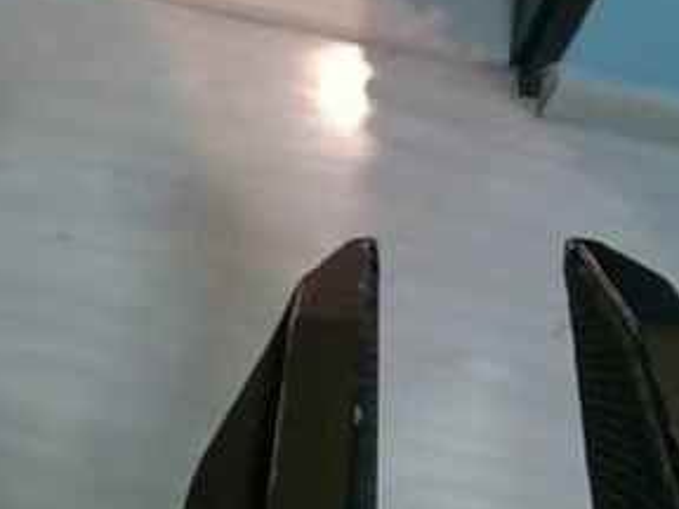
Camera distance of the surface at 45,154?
899 mm.

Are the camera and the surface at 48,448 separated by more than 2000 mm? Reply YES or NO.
NO.

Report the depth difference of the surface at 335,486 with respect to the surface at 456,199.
-841 mm.

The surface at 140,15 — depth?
959 mm.

